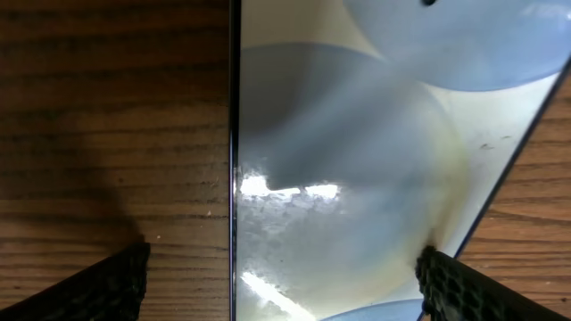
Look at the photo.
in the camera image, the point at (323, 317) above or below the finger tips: below
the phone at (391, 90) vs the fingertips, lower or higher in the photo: higher
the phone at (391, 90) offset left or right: right 1.1 in
